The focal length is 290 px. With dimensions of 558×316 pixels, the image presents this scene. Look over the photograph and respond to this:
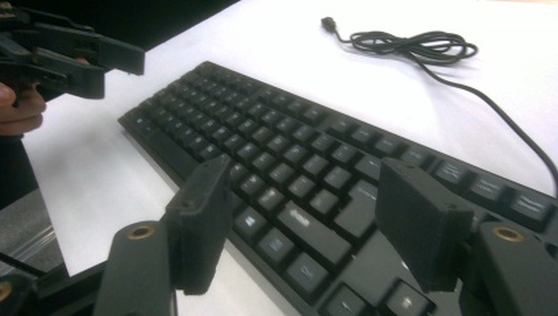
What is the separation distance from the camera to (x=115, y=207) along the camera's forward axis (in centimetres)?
24.1

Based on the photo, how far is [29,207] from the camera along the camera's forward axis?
4.204 ft

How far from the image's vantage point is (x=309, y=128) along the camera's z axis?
21.9 centimetres

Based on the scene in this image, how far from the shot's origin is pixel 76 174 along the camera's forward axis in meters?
0.285

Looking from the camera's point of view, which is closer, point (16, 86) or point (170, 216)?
point (170, 216)

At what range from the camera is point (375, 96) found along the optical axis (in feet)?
0.866

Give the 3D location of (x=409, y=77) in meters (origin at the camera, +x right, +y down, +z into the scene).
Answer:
(0.126, -0.078, 0.273)

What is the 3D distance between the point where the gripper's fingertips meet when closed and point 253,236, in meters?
0.073

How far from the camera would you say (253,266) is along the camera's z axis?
0.177 metres

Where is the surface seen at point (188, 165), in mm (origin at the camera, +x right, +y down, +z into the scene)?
(-72, 6, 228)

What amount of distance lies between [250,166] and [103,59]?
17.4 cm

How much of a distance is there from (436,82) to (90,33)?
0.314 metres

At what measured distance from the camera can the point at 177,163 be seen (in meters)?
0.234

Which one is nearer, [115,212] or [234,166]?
[234,166]

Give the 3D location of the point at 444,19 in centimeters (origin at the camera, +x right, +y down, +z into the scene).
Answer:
(19.6, -16.4, 33.5)

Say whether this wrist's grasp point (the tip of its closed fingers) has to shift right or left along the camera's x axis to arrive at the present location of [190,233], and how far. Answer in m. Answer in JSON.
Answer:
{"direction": "left", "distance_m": 0.029}

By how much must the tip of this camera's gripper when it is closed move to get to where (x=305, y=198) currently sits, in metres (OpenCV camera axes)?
(0.008, 0.019, 0.066)

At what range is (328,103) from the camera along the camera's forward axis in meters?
0.273

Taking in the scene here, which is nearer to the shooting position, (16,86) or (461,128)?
(461,128)

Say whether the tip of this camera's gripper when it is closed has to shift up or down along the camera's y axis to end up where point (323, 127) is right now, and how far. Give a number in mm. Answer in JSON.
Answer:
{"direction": "up", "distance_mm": 30}

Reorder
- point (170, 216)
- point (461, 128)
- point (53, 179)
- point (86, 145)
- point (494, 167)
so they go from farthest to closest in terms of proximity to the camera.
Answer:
point (86, 145), point (53, 179), point (461, 128), point (494, 167), point (170, 216)

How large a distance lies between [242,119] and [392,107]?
0.131 m

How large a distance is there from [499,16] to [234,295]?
38.6 centimetres

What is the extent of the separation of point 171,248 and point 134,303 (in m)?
0.019

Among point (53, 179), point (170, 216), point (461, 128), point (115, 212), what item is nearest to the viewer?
point (170, 216)

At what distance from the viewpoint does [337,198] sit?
172 mm

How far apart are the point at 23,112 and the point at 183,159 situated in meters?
0.163
